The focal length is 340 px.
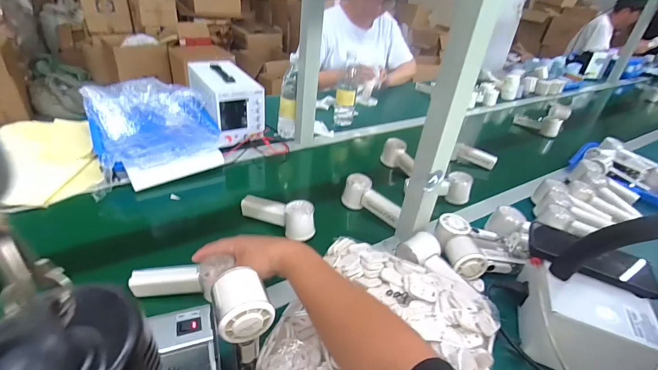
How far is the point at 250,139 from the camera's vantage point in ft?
2.935

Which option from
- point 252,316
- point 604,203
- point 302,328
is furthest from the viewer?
point 604,203

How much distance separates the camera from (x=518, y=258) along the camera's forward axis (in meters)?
0.585

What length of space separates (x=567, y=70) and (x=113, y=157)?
1.900m

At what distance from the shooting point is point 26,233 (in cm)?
57.0

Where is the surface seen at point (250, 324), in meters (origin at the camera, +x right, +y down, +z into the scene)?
(-0.080, 0.142, 0.347)

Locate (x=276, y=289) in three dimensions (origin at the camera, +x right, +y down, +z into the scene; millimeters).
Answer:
(-82, 162, 529)

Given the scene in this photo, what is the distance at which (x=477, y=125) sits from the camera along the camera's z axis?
142.7 cm

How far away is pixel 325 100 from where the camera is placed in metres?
1.154

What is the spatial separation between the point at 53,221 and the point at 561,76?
1.992m

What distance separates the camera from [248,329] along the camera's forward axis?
1.135 ft

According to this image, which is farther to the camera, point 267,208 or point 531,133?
point 531,133

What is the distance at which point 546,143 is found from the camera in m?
1.179

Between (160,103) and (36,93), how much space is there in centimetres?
204.9

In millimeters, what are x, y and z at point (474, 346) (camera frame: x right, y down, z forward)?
(189, 209, 442)

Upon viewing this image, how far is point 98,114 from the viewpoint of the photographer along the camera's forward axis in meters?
0.749

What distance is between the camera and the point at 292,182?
1.021 metres

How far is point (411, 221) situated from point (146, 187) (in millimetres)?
541

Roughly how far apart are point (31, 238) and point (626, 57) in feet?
7.876

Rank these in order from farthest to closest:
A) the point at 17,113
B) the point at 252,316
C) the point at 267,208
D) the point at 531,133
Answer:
the point at 17,113 → the point at 531,133 → the point at 267,208 → the point at 252,316

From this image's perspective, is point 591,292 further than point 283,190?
No

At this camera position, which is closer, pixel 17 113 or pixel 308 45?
pixel 308 45

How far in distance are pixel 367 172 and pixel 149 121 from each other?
67.7cm
